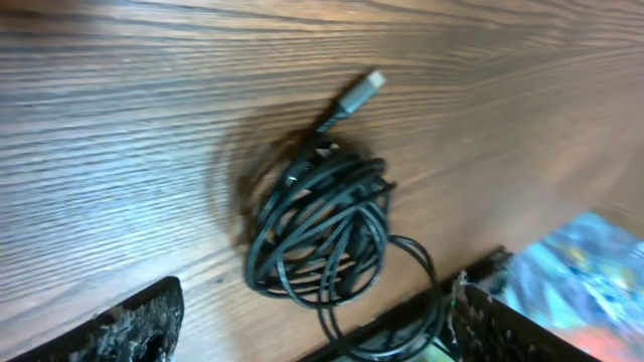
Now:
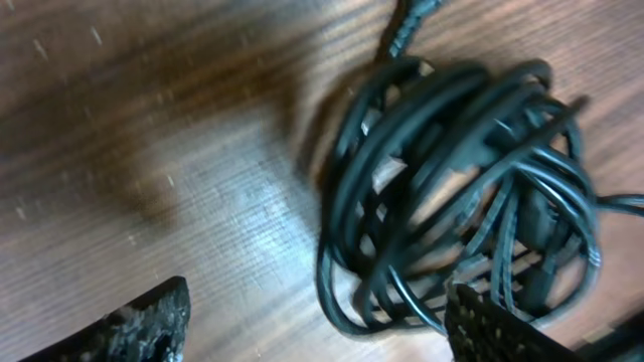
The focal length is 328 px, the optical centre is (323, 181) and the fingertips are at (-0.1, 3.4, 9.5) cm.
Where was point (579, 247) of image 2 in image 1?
[375, 260]
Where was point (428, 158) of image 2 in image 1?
[320, 192]
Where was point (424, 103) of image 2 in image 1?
[332, 166]
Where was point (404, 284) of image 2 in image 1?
[283, 265]
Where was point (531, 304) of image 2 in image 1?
[343, 290]
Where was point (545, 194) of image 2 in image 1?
[368, 227]
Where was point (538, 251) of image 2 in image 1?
[355, 259]
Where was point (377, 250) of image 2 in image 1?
[276, 241]
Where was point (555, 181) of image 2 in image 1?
[374, 221]
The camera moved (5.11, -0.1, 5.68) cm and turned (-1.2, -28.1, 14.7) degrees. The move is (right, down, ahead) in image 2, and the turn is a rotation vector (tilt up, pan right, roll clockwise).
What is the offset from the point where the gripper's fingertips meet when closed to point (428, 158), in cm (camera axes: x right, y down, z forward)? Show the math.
In image 1: (320, 192)
Lens distortion: small
With the camera's turn undone = (320, 192) rotated by (1.2, 28.1, -14.7) degrees = (495, 164)
Disparity in x = 495 - 428 = 67 px
Pixels from centre = 495 - 323 = 172 px
Depth = (focal length * move right - pixels from centre * move ahead) / disparity = (328 * 5.11 - 172 * 5.68) / 67 = (1676.08 - 976.96) / 67 = 699.12 / 67 = 10.4 cm
Right of the camera = (x - centre x) * depth / focal length = (428 - 323) * 10.4 / 328 = 3.3 cm
Down from the camera = (y - centre y) * depth / focal length = (158 - 181) * 10.4 / 328 = -0.7 cm
Offset = (right, down, depth) - fingertips = (3.3, -0.7, 10.4) - (-0.1, 3.4, 9.5) = (3.4, -4.1, 0.9) cm
Between the fingers? no
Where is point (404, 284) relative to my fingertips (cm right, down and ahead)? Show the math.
In image 1: (283, 265)
Lens distortion: small
With the camera's turn undone = (283, 265) rotated by (1.2, 28.1, -14.7) degrees = (472, 250)
Disparity in x = 472 - 404 = 68 px
Pixels from centre = 472 - 323 = 149 px
Depth = (focal length * move right - pixels from centre * move ahead) / disparity = (328 * 5.11 - 149 * 5.68) / 68 = (1676.08 - 846.32) / 68 = 829.76 / 68 = 12.2 cm
Right of the camera = (x - centre x) * depth / focal length = (404 - 323) * 12.2 / 328 = 3.0 cm
Down from the camera = (y - centre y) * depth / focal length = (284 - 181) * 12.2 / 328 = 3.8 cm
Offset = (right, down, depth) - fingertips = (3.0, 3.8, 12.2) - (-0.1, 3.4, 9.5) = (3.1, 0.4, 2.7) cm
Between the fingers? no
